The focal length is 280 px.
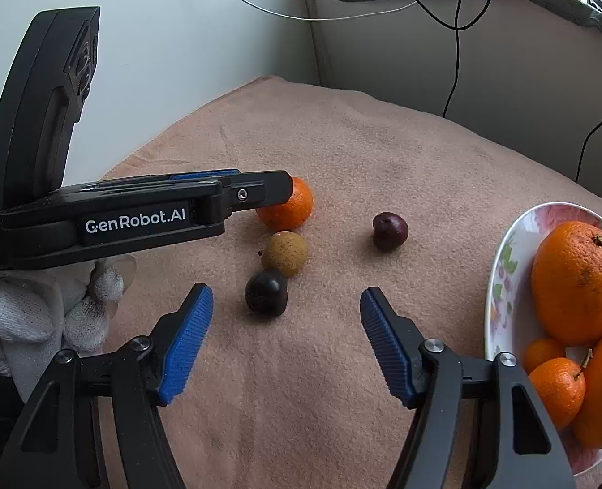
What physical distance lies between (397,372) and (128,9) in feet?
1.243

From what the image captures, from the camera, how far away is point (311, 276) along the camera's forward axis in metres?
0.171

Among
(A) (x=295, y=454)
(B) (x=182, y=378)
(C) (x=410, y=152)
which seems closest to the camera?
(B) (x=182, y=378)

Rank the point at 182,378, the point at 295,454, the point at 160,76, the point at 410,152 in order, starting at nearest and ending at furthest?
the point at 182,378 < the point at 295,454 < the point at 410,152 < the point at 160,76

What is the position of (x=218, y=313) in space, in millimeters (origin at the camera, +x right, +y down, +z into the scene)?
(-50, 43, 162)

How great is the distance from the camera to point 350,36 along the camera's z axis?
358 mm

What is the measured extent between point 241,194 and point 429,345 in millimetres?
101

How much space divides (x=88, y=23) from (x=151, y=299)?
0.173 meters

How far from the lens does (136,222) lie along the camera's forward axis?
74mm

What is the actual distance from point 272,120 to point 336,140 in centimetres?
8.7

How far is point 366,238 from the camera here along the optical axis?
18.0 centimetres

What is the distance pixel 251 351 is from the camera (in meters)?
0.145

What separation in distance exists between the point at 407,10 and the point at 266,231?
1.219ft

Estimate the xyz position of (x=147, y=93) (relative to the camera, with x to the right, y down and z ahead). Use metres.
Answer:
(-0.184, -0.178, 0.256)

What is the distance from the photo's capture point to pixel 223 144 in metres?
0.273

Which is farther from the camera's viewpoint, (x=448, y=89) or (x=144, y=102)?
(x=448, y=89)

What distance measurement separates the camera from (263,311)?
0.148 m

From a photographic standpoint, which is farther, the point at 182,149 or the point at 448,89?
the point at 448,89

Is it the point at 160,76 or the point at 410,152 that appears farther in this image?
the point at 160,76

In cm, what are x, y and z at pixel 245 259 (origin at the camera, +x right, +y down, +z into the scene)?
(-3.8, 1.0, 18.6)

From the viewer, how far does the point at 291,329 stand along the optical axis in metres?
0.151

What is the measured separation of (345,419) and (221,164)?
0.236m

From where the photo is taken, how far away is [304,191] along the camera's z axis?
0.607ft
